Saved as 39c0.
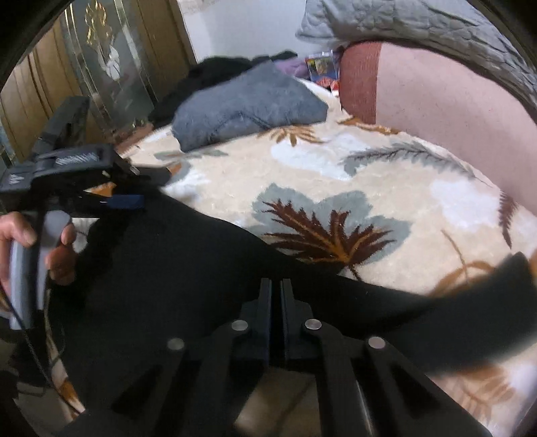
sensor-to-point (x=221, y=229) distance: 0.18 m
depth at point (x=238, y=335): 0.07 m
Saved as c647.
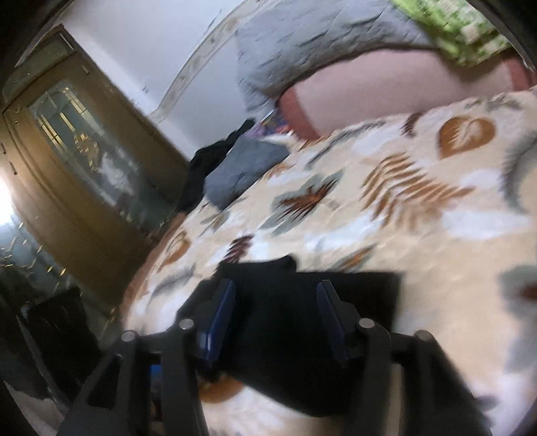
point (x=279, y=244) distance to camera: 0.31 m
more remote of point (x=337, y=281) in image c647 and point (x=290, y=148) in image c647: point (x=290, y=148) in image c647
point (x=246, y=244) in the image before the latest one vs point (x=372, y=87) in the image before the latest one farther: point (x=372, y=87) in the image before the latest one
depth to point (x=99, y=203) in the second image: 0.81 m
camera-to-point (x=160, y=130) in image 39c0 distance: 0.44 m
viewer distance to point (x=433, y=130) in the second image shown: 0.24 m
